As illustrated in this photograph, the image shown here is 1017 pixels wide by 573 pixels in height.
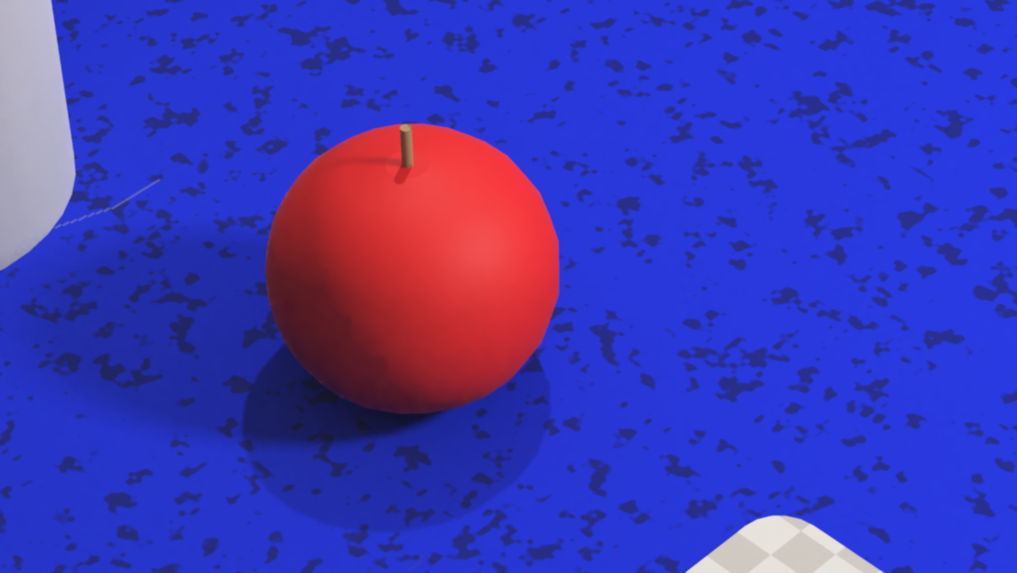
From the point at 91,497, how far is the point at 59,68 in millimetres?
116

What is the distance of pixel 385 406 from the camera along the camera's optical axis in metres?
0.656

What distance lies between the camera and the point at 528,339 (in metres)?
0.654

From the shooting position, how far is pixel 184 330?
698 millimetres

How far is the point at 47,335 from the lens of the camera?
0.697m

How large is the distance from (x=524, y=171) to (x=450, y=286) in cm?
10.7

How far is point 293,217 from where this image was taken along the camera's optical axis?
650 mm

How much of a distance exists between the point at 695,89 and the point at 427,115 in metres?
0.068

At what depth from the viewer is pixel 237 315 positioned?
2.301 feet

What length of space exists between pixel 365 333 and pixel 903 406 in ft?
0.412

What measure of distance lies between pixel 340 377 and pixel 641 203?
0.111 m

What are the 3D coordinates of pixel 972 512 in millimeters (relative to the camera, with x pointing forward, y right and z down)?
(650, 100, 49)

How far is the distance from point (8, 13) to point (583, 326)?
0.150 m

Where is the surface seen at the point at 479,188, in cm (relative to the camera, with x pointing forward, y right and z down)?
(64.5, -0.6, -2.1)

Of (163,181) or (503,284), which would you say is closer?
(503,284)

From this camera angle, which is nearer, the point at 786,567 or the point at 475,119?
the point at 786,567

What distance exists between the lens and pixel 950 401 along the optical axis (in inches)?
26.62

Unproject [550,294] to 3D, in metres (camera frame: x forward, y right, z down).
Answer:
(0.657, 0.009, 0.002)

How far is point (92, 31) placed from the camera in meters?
0.784

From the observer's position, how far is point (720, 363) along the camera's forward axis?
2.252 ft
